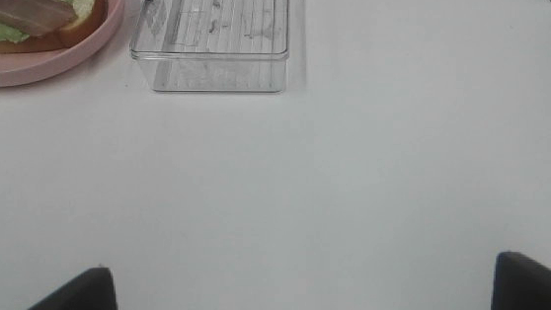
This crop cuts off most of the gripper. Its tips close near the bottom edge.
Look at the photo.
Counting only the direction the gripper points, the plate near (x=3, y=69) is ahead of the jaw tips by 35.9 cm.
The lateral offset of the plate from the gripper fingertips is 26.0 cm to the left.
